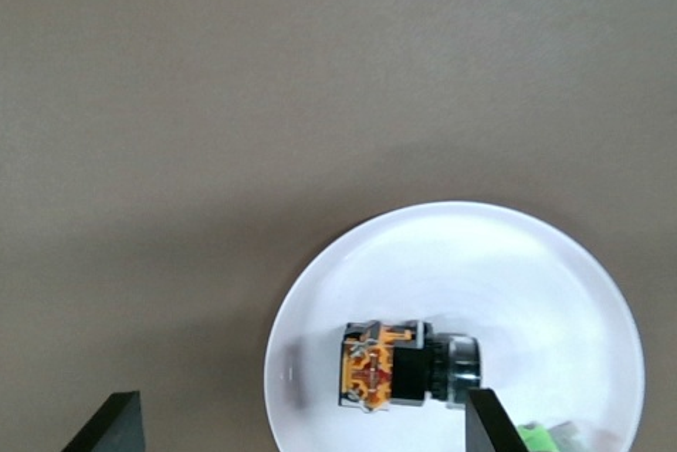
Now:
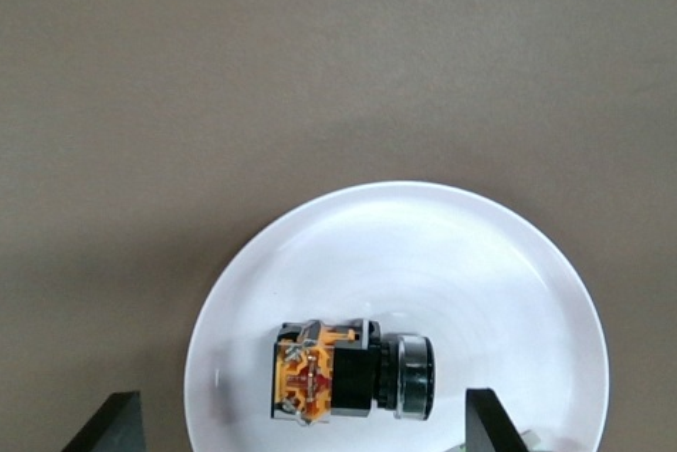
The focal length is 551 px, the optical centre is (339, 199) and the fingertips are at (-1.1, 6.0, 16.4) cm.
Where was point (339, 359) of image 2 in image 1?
[398, 357]
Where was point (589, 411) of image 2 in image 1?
[624, 406]
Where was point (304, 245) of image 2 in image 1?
[365, 255]
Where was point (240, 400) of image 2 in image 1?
[311, 389]
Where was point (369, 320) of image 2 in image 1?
[423, 322]
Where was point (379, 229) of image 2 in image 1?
[432, 241]
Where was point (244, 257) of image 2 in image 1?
[313, 268]
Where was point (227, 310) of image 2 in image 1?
[299, 312]
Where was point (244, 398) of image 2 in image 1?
[315, 388]
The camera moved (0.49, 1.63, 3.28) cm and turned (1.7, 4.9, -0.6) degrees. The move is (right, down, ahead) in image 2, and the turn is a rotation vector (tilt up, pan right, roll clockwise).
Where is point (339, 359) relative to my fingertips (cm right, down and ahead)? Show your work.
Same point in image 1: (398, 357)
Lens distortion: small
Without the rotation = (398, 357) rotated by (-1.7, -4.9, 0.6) degrees = (349, 374)
Shift in y = 374 - 359 = 15 px
Pixels from centre = 374 - 199 = 175 px
Depth = (focal length · move down - pixels from centre · move ahead) / shift = (551 · 1.63 - 175 · 3.28) / 15 = (898.13 - 574) / 15 = 324.13 / 15 = 21.6 cm
Right of the camera = (x - centre x) · depth / focal length = (339 - 339) · 21.6 / 551 = 0.0 cm
Down from the camera = (y - centre y) · depth / focal length = (359 - 199) · 21.6 / 551 = 6.3 cm
Offset = (right, down, depth) - fingertips = (0.0, 6.3, 21.6) - (-1.1, 6.0, 16.4) = (1.1, 0.3, 5.2) cm
Would the fingertips close on that exact spot? no
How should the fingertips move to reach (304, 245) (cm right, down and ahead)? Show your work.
Same point in image 1: (365, 255)
Lens distortion: small
Without the rotation = (365, 255) rotated by (-1.7, -4.9, 0.6) degrees = (317, 272)
Shift in y = 272 - 245 = 27 px
Pixels from centre = 272 - 199 = 73 px
Depth = (focal length · move down - pixels from centre · move ahead) / shift = (551 · 1.63 - 73 · 3.28) / 27 = (898.13 - 239.44) / 27 = 658.69 / 27 = 24.4 cm
Right of the camera = (x - centre x) · depth / focal length = (304 - 339) · 24.4 / 551 = -1.5 cm
Down from the camera = (y - centre y) · depth / focal length = (245 - 199) · 24.4 / 551 = 2.0 cm
Offset = (right, down, depth) - fingertips = (-1.5, 2.0, 24.4) - (-1.1, 6.0, 16.4) = (-0.4, -4.0, 8.0) cm
Would the fingertips close on that exact spot? no
